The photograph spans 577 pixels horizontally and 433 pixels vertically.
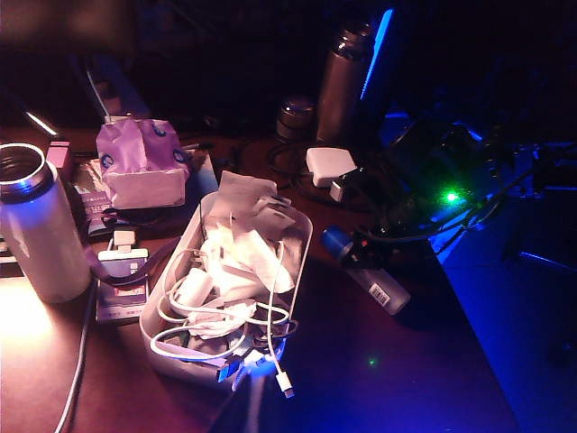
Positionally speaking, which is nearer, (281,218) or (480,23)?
(281,218)

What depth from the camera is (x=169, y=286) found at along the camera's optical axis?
45.9 cm

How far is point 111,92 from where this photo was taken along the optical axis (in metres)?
0.690

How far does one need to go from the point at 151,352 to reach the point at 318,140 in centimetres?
49.3

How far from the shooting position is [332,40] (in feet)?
2.194

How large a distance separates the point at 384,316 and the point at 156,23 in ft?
2.593

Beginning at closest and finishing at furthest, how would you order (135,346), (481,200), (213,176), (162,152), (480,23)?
(481,200), (135,346), (162,152), (213,176), (480,23)

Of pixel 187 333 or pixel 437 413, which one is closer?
pixel 187 333

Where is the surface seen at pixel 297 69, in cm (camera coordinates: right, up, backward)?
(0.4, 34.4, -95.6)

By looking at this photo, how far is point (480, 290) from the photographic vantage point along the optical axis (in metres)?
1.557

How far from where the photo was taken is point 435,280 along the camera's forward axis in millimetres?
620

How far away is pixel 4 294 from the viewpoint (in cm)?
49.8

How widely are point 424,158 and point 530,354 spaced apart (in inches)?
51.01

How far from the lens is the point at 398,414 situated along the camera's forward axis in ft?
1.575

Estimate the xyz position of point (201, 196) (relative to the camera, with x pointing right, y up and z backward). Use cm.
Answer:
(-14.8, 3.3, -64.0)

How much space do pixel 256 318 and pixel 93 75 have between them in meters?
0.487

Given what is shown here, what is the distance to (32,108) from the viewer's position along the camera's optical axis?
730 millimetres

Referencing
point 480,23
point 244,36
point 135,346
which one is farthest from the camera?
point 480,23

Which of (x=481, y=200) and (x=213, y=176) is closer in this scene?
(x=481, y=200)

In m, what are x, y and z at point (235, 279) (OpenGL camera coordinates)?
(-0.072, -0.073, -0.486)

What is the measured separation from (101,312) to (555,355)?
1.504m

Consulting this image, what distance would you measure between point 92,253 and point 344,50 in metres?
0.486

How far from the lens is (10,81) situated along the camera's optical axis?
760 mm
